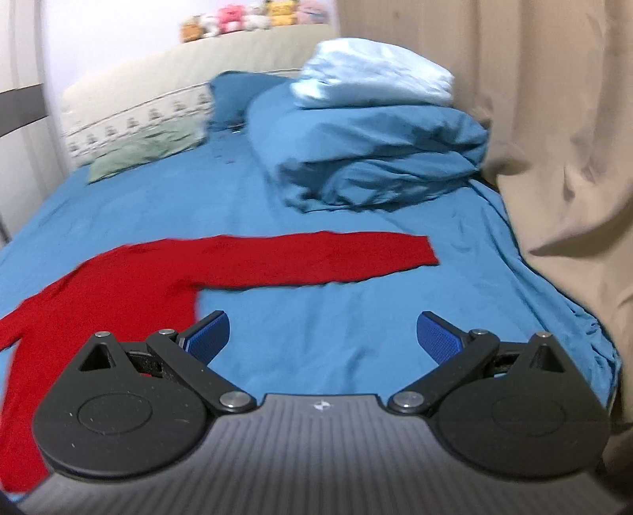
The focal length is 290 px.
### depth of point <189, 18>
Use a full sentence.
The distance between the lens and point <189, 18> is 117.7 cm.

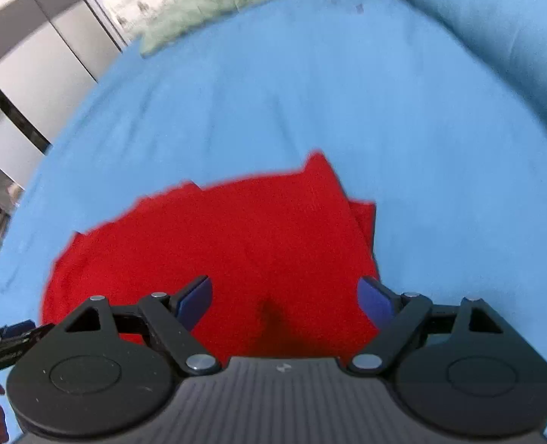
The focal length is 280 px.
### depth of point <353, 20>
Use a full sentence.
The distance between the lens and point <353, 20> is 37.4 cm.

